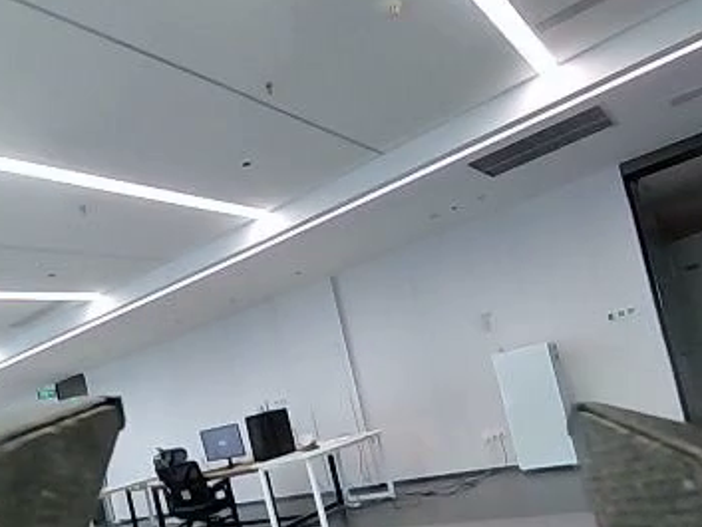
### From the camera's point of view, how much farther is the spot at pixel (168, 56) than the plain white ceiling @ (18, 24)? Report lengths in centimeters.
35.8

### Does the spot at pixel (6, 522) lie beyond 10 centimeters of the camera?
no

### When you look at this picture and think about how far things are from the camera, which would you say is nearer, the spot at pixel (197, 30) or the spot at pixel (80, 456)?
spot at pixel (80, 456)

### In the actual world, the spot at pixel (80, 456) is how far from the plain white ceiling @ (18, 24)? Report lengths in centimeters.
259.7

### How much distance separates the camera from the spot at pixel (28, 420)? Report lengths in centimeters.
6.8

